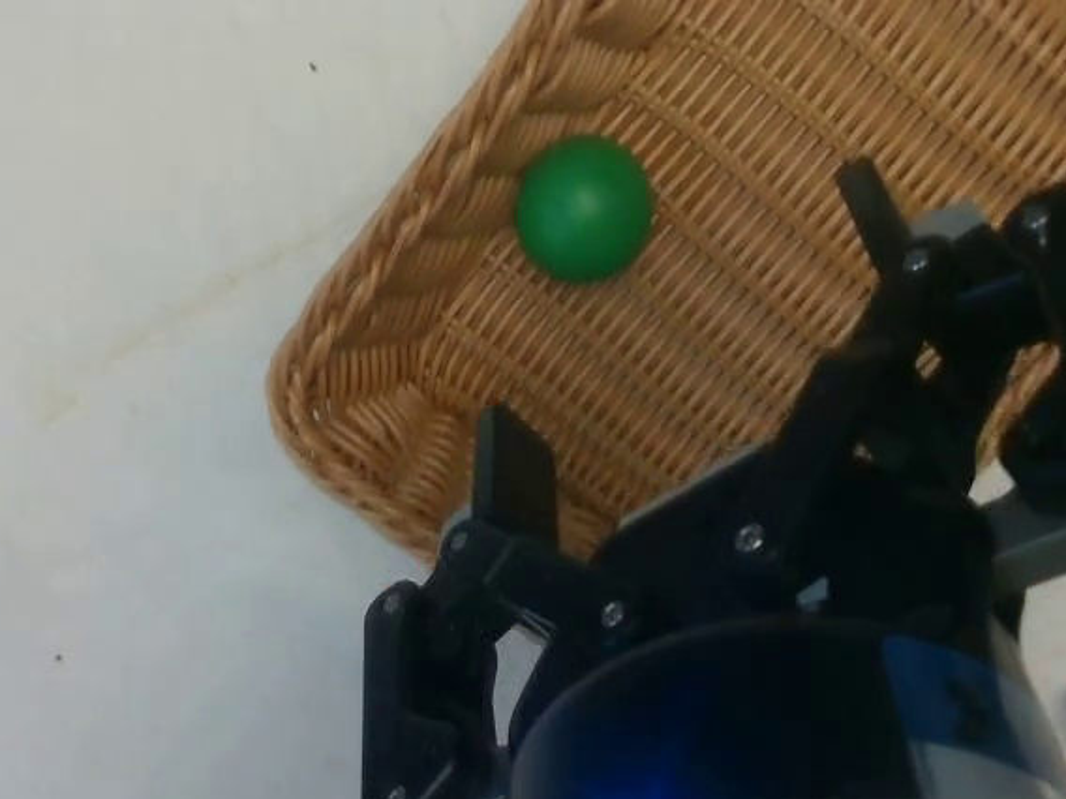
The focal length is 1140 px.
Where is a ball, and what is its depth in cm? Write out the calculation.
Position in the image: (582, 209)
Opposite edges: (532, 261), (635, 158)
Size in pixels = sqrt((635 - 532)**2 + (261 - 158)**2) = 146 px
Real size ~ 4.7 cm
Depth = focal length * real size / size in pixels = 1140 * 4.7 / 146 = 36.7 cm
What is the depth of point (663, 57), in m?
0.366
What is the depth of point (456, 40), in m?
0.374
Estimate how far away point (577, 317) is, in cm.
39.9
